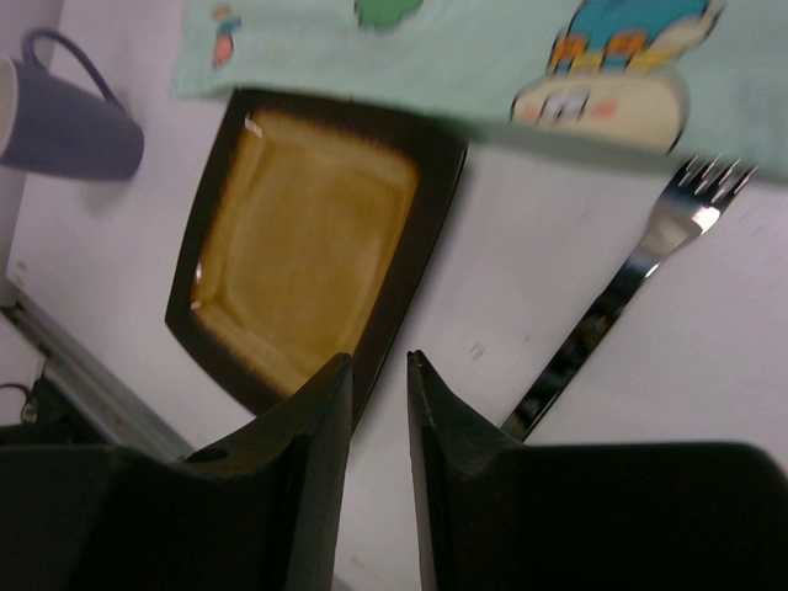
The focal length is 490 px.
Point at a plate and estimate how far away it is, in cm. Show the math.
Position in the image: (324, 197)
Opposite edges: (252, 410), (355, 103)
Apparent span = √((355 − 252)² + (410 − 103)²) = 324 px
Physical span ≈ 21.1 cm
Distance = focal length × physical span ÷ apparent span = 490 × 21.1 ÷ 324 = 31.9 cm
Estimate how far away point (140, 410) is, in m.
0.425
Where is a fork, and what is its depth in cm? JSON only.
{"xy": [702, 190], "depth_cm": 20.2}
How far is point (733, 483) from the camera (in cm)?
3.2
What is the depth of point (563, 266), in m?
0.233
